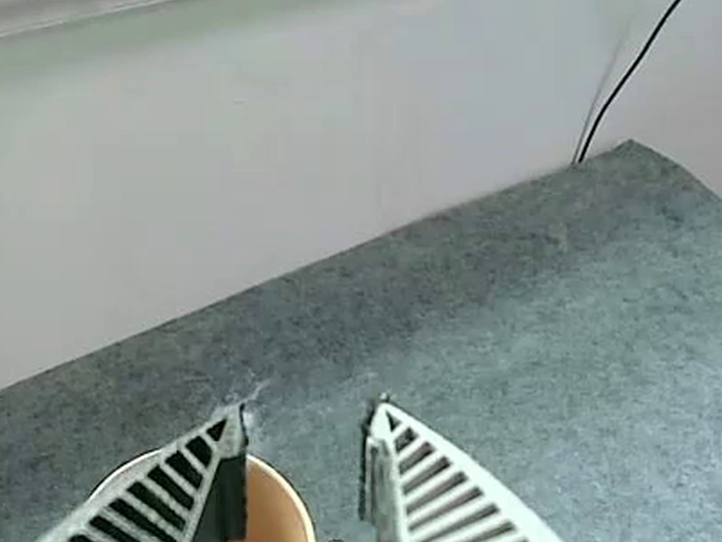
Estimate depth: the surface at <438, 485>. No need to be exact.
~0.11 metres
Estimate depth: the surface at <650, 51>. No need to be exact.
~0.73 metres
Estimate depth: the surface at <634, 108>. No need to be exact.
~0.77 metres
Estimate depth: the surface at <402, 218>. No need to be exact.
~0.66 metres
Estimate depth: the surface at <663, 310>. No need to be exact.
~0.61 metres
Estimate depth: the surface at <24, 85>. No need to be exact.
~0.40 metres
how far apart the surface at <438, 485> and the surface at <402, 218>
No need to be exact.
~0.55 metres
